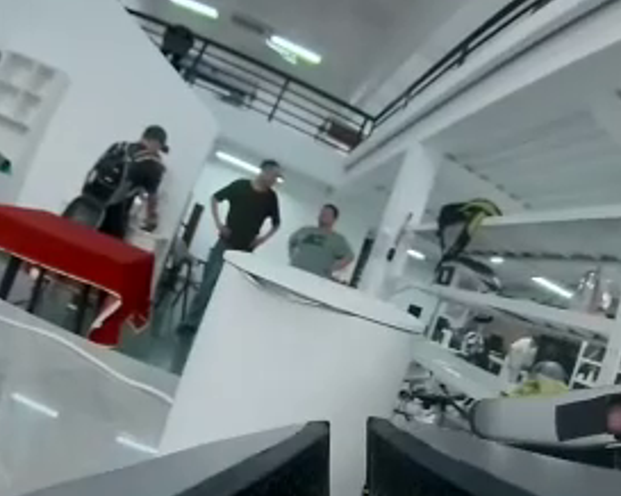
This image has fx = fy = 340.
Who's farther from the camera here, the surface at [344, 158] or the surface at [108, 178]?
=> the surface at [344, 158]
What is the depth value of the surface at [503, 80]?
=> 1.92 m
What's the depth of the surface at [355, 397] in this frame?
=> 0.17 m
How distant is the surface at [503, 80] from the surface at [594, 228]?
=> 1.25 m
